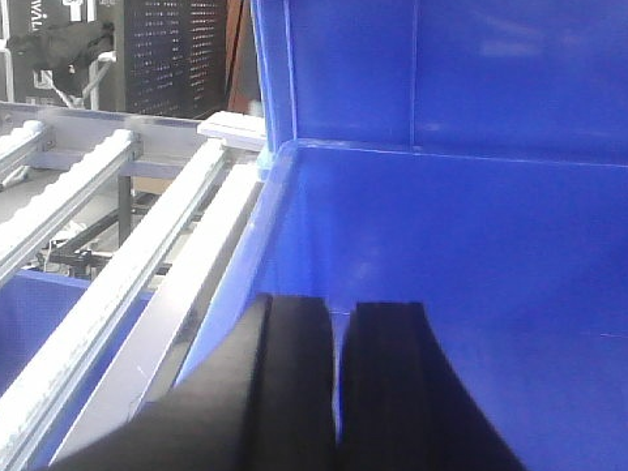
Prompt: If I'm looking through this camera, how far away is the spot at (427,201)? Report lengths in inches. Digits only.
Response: 20.8

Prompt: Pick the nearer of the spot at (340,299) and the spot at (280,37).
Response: spot at (280,37)

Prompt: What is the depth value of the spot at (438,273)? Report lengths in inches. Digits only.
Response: 22.0

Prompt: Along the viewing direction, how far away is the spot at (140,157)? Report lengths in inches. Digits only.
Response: 39.8

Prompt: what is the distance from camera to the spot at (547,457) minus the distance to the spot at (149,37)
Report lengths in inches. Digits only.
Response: -70.0

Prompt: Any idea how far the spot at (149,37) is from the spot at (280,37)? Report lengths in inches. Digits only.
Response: 75.0

